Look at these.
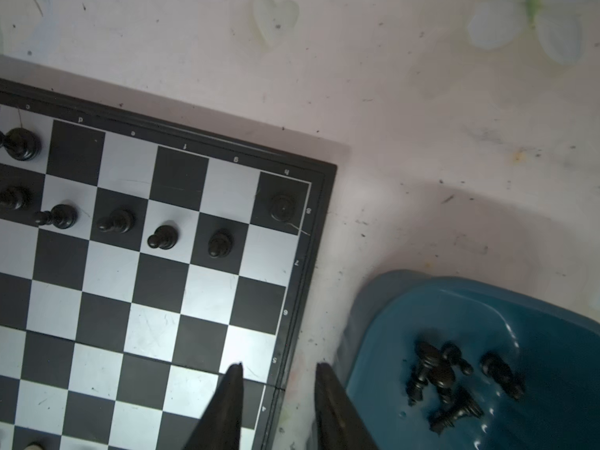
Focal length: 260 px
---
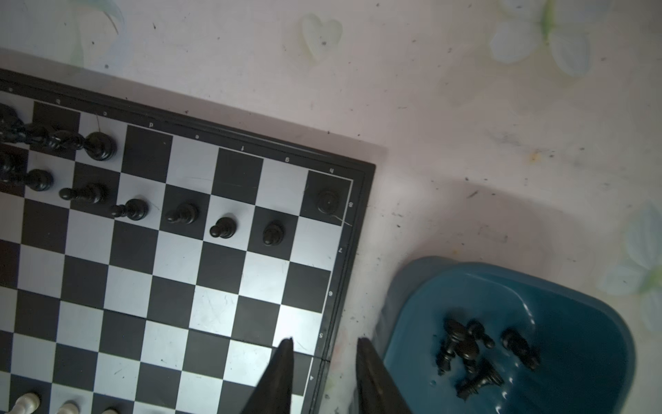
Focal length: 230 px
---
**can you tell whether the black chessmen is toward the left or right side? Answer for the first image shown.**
left

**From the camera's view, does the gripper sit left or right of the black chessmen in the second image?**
right

